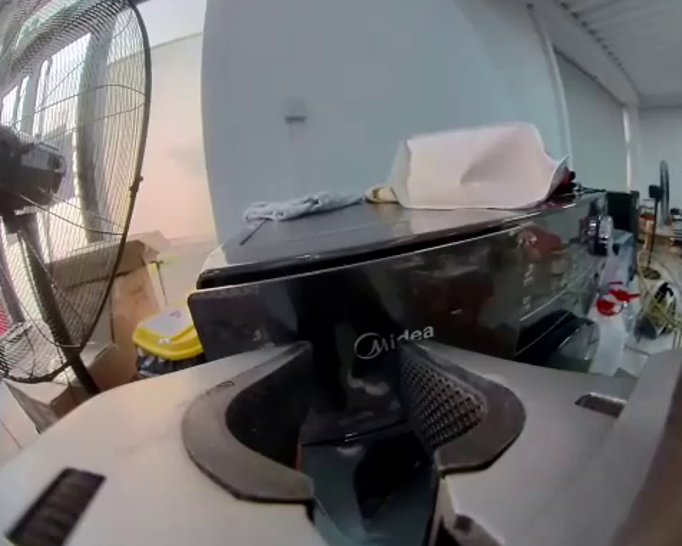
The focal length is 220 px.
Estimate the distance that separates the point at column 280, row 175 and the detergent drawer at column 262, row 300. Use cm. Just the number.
81.6
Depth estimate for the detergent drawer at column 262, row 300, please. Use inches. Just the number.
4.0
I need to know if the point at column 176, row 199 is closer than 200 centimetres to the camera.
Yes.
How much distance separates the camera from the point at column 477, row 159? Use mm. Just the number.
169
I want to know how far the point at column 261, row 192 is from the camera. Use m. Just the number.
0.792
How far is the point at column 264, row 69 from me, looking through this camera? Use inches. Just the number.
24.3
